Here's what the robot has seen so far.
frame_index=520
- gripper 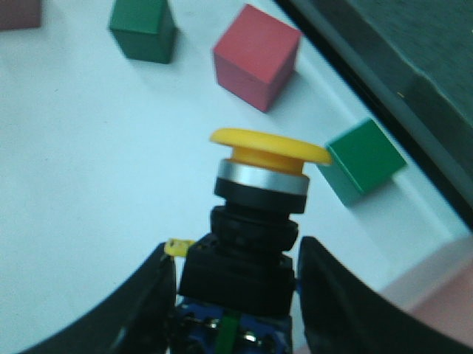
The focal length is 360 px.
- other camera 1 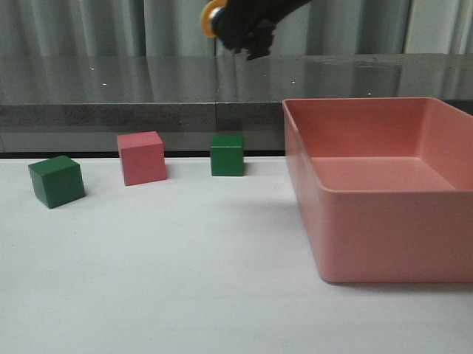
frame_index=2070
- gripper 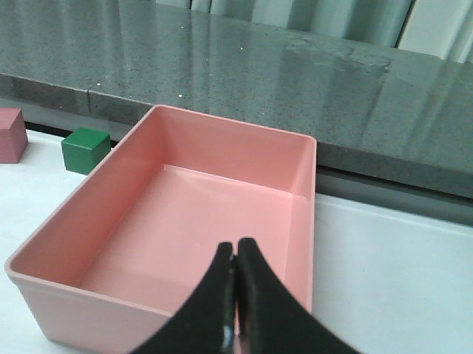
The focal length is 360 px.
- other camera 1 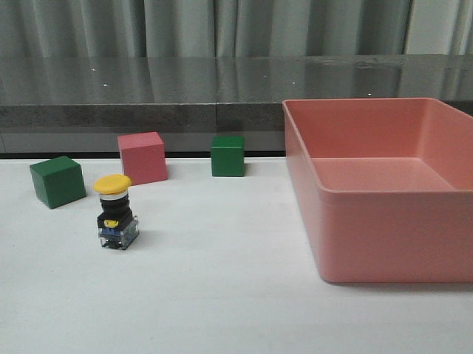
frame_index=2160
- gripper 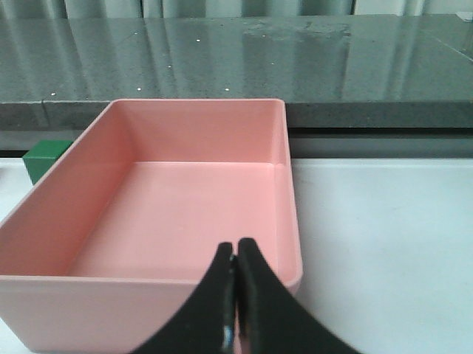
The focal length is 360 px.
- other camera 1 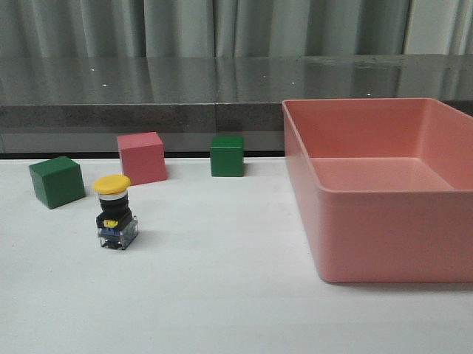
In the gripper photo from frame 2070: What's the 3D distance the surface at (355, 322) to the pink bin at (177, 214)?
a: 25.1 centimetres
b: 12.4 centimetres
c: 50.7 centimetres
a
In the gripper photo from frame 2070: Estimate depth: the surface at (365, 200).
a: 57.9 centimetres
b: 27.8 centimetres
a
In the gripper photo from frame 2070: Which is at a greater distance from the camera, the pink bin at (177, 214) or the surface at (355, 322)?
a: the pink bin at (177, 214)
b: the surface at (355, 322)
a
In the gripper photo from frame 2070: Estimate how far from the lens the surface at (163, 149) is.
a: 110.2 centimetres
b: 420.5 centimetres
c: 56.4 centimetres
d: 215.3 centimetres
c
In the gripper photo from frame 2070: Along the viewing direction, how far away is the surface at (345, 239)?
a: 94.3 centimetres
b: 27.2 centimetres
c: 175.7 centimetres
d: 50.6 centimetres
d
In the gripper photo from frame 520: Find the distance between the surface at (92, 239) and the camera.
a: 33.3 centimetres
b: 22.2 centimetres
a
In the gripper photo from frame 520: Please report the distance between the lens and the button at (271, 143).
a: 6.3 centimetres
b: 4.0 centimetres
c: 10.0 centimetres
c
